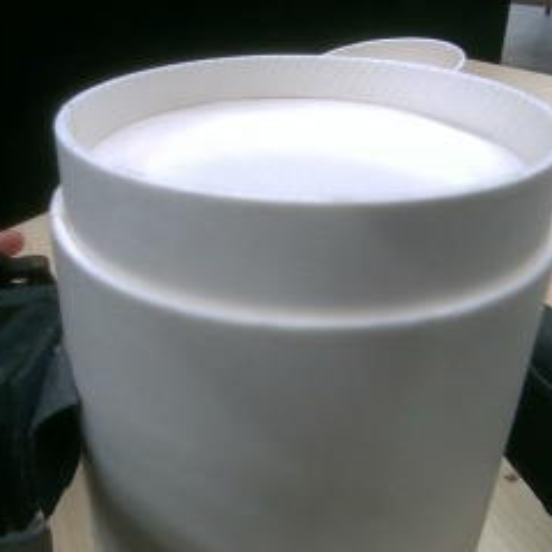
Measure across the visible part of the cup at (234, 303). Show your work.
Actual size ≈ 5.5 cm
Endpoints: (63, 303), (541, 303)
Size in pixels = 541 - 63 = 478 px
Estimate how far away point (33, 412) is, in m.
0.068
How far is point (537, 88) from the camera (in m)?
0.455
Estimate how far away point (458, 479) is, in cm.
6.2
